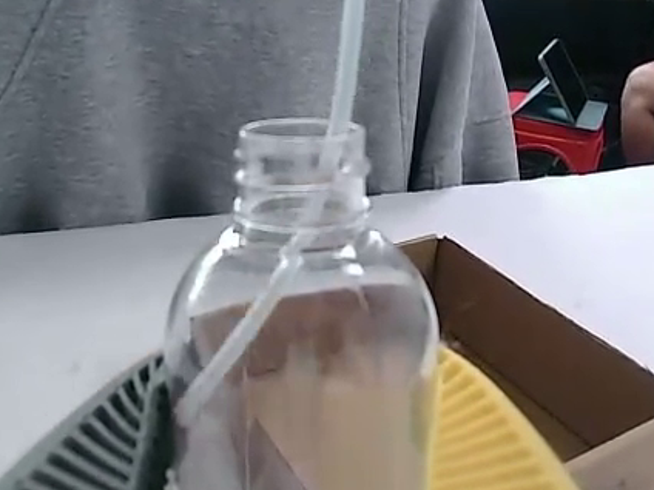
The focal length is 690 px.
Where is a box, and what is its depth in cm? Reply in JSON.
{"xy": [620, 456], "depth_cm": 25.2}
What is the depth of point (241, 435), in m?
0.107
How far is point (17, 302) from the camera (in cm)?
39.0
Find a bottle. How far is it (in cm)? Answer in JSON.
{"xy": [295, 489], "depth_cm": 10.6}
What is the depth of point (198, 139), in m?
0.475
